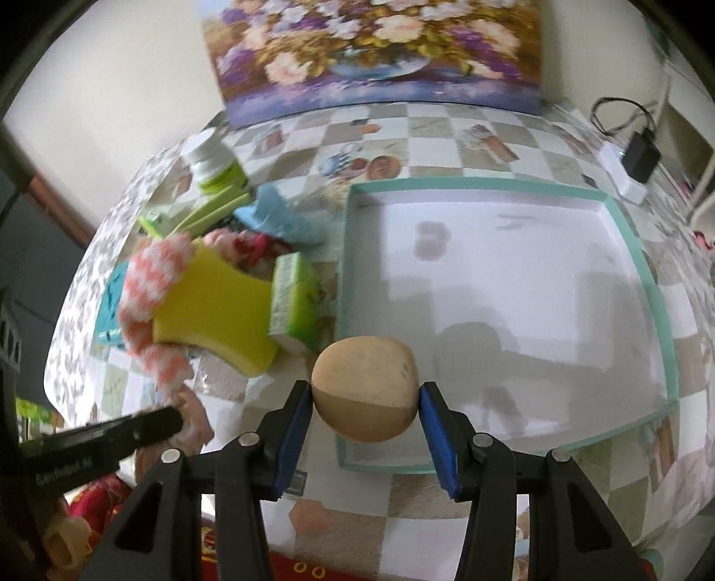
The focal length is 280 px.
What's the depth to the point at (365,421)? 10.8 cm
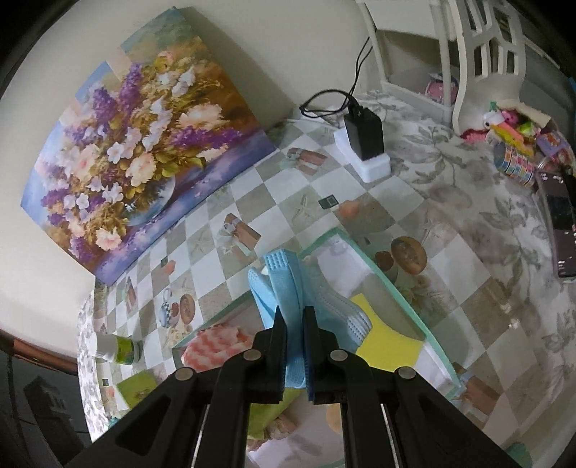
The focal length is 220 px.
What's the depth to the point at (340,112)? 39.9 cm
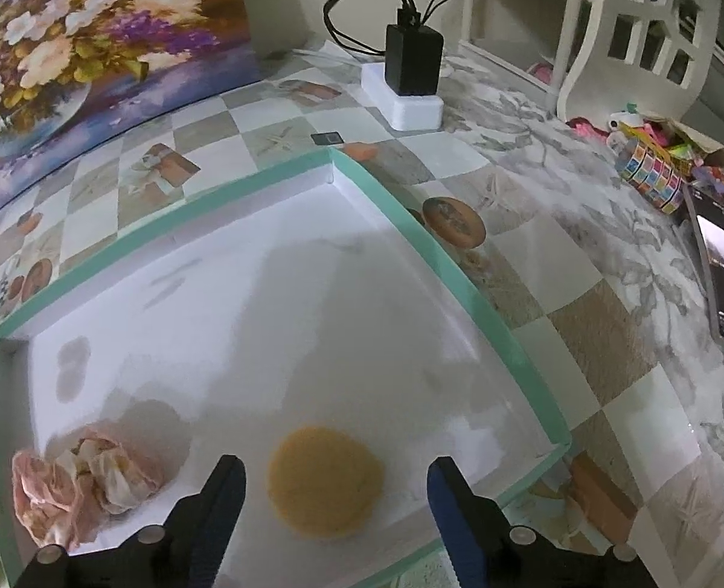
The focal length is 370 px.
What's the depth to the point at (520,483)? 13.6 cm
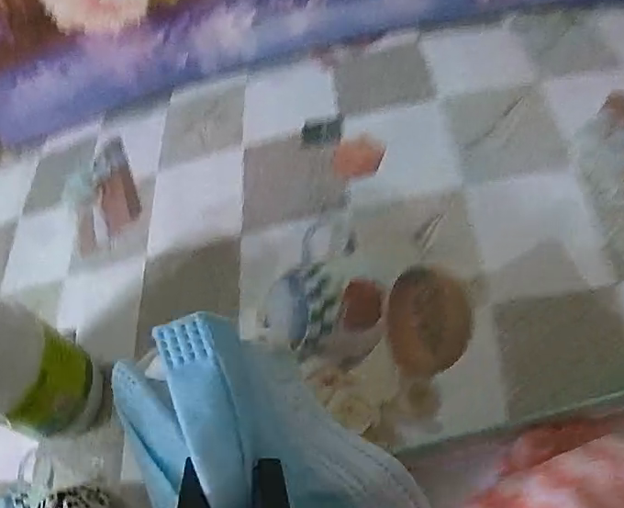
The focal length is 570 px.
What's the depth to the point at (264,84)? 37.5 cm
